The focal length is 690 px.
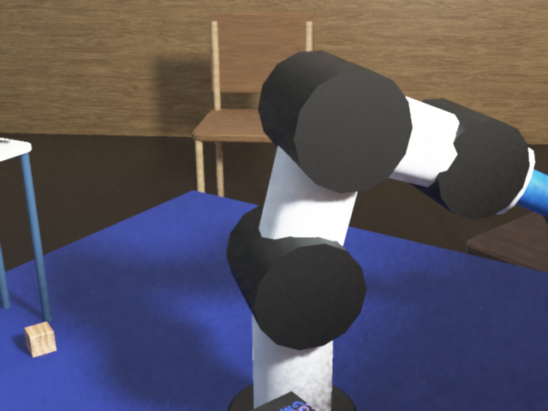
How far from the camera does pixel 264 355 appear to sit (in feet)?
2.190

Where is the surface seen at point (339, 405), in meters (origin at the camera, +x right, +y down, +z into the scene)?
(0.070, 0.214, 0.735)

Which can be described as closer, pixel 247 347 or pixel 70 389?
pixel 70 389

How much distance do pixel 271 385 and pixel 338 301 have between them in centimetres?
11.9

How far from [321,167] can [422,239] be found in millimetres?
2242

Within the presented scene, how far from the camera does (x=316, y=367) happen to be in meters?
0.667

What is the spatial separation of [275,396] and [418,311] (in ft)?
1.244

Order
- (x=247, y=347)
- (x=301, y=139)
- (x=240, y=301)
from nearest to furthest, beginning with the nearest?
(x=301, y=139)
(x=247, y=347)
(x=240, y=301)

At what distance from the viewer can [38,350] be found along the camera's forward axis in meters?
0.888

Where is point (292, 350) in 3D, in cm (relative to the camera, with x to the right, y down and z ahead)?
(1.7, 13.8, 65.3)

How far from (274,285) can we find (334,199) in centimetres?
9.2

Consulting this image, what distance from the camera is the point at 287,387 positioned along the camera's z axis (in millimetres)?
668

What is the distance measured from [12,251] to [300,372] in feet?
7.406

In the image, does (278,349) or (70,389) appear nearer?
(278,349)

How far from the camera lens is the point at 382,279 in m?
1.086

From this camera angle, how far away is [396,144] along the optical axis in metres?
0.586

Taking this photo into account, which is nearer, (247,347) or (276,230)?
(276,230)

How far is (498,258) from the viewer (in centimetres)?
151.2

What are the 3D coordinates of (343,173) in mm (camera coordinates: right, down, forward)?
(59, -27, 582)

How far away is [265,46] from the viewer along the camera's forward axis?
2.763 metres

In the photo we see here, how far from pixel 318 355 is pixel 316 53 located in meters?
0.288

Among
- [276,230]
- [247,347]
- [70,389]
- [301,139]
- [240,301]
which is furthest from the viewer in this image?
[240,301]

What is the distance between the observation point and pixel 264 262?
0.607m
